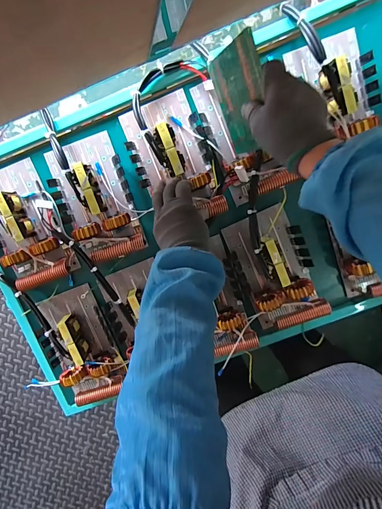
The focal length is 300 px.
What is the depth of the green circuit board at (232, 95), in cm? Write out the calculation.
Endpoints: (228, 44), (255, 149)
Actual size ~ 15.8 cm
Size in the image = sqrt((255 - 228)**2 + (149 - 44)**2) = 108 px
Depth = focal length * actual size / size in the image = 300 * 15.8 / 108 = 43.9 cm
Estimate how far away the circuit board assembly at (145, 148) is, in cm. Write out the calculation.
Endpoints: (162, 97), (194, 167)
Actual size ~ 13.6 cm
Size in the image = sqrt((194 - 162)**2 + (167 - 97)**2) = 77 px
Depth = focal length * actual size / size in the image = 300 * 13.6 / 77 = 53.0 cm
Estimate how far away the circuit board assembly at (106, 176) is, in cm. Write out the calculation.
Endpoints: (102, 131), (135, 217)
Actual size ~ 16.9 cm
Size in the image = sqrt((135 - 102)**2 + (217 - 131)**2) = 92 px
Depth = focal length * actual size / size in the image = 300 * 16.9 / 92 = 55.1 cm
